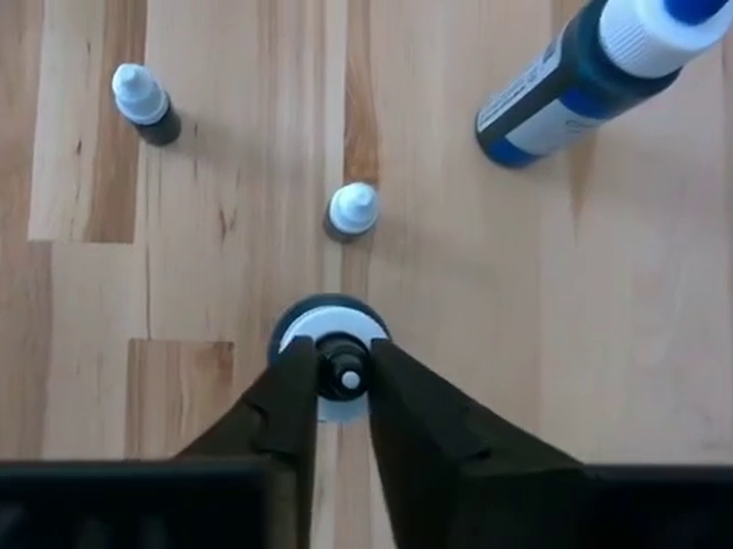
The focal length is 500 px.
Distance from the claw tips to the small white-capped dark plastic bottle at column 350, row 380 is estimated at 12 millimetres.
